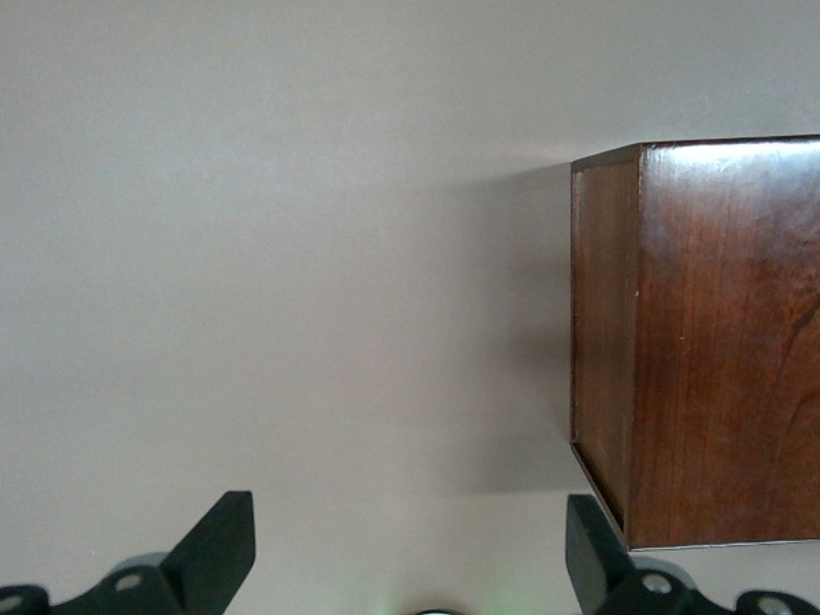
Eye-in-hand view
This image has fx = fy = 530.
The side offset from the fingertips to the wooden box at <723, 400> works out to 24 centimeters to the right.
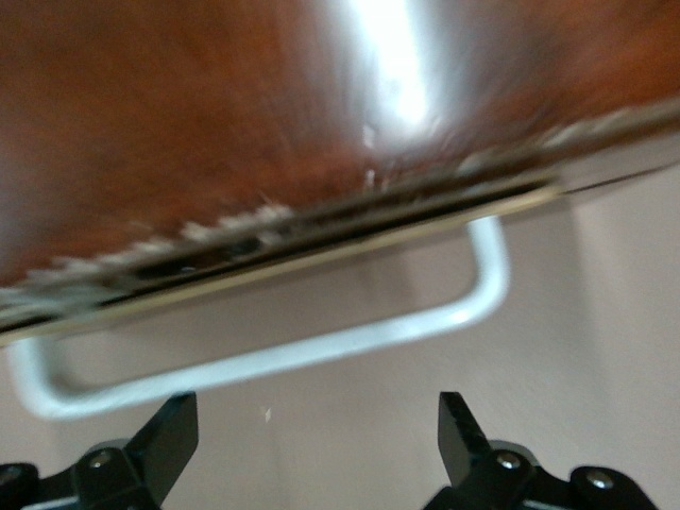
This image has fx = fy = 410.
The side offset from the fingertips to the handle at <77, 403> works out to 8 centimeters to the left.
